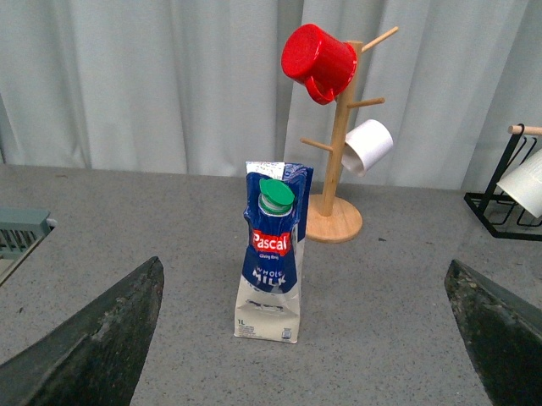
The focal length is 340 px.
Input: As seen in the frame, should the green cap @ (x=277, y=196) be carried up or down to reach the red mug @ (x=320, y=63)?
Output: up
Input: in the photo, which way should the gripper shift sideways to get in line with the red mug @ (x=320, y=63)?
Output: right
